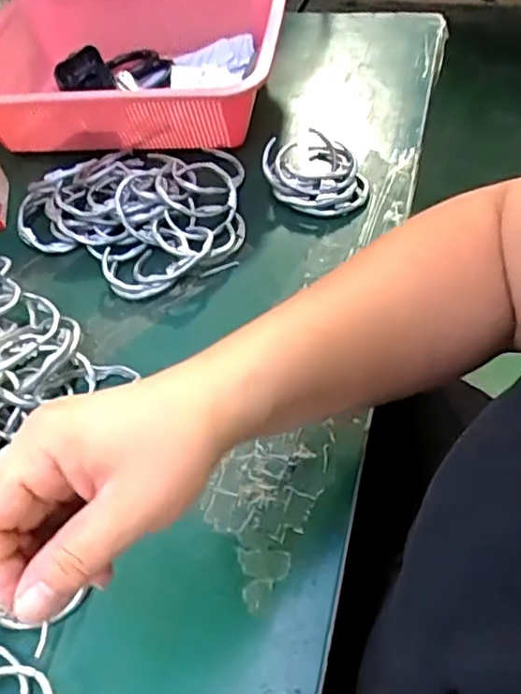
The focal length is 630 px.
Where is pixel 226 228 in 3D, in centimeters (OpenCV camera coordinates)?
(-2.7, -9.5, 49.5)

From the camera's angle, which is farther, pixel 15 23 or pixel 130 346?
pixel 15 23

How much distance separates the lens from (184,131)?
54.0 cm

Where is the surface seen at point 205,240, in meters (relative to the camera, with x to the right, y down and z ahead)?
(-0.043, -0.084, 0.484)

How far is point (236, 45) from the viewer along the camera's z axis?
0.61 meters

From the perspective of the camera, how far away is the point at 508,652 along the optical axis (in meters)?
0.19

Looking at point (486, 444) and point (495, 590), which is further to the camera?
point (486, 444)

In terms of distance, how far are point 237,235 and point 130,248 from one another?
0.09m

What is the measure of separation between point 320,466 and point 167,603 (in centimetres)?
11.4

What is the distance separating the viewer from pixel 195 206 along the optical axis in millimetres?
505

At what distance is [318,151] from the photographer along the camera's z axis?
54.0cm

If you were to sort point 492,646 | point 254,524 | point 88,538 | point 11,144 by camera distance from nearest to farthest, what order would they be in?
point 492,646
point 88,538
point 254,524
point 11,144

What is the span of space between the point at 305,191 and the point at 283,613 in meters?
0.31

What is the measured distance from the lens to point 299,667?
32.4 cm

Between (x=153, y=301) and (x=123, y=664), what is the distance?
241 mm

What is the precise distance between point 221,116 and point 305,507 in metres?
0.32

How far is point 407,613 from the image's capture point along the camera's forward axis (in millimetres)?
251

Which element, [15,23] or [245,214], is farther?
[15,23]

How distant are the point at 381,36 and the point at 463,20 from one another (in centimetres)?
153.7

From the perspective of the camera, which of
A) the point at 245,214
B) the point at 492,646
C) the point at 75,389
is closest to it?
the point at 492,646

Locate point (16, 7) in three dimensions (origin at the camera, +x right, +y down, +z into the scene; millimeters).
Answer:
(-249, -347, 608)

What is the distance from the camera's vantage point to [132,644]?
334 mm

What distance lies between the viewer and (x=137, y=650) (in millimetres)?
332
